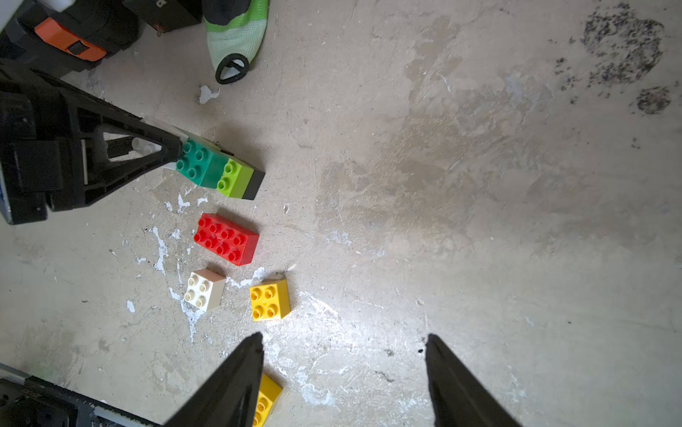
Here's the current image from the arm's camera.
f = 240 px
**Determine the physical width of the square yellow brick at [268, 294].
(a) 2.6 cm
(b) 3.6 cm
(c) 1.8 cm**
b

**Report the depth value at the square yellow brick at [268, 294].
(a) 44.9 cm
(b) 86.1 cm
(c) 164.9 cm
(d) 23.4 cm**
d

